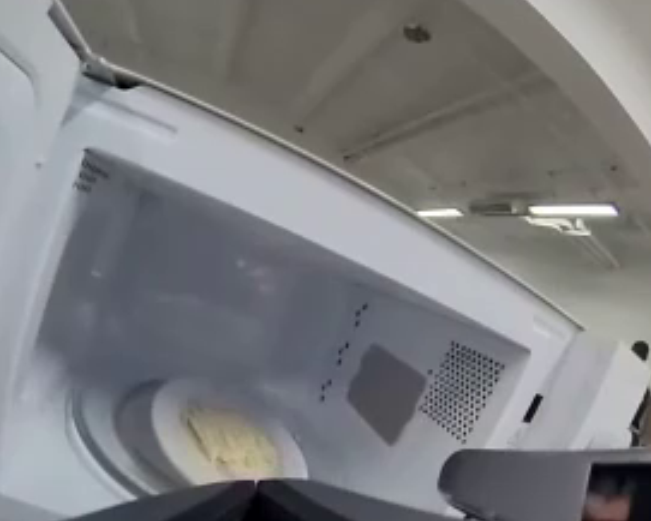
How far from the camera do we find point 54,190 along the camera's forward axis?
11.6 cm

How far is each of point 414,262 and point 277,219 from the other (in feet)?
0.238

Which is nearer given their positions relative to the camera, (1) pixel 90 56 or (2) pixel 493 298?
(1) pixel 90 56

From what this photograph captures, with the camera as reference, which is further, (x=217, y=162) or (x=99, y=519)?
(x=217, y=162)

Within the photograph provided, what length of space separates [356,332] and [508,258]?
16.470 ft

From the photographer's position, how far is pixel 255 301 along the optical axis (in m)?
0.417

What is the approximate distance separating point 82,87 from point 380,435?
1.115 ft

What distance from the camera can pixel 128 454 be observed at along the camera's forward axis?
0.189m

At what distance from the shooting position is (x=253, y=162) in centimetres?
14.7

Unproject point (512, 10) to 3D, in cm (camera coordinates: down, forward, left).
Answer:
(-91.4, 118.5, -71.5)

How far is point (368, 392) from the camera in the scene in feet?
1.186

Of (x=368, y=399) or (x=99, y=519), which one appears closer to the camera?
(x=99, y=519)

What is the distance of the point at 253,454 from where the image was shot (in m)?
0.261

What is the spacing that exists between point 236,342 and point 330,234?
11.52 inches

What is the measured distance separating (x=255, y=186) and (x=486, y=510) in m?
0.160

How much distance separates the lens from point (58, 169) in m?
0.116

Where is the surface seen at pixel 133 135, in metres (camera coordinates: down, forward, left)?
(-0.051, 0.127, 0.073)

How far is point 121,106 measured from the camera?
12.3 cm

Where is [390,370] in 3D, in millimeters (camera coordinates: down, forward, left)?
(107, 349, -66)

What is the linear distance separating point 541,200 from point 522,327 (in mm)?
4394

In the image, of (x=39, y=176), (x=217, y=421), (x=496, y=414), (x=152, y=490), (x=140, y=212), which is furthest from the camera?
(x=140, y=212)

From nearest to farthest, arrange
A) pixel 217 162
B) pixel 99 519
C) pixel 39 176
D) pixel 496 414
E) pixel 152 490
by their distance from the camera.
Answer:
pixel 99 519, pixel 39 176, pixel 217 162, pixel 152 490, pixel 496 414

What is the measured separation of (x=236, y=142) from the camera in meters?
0.143
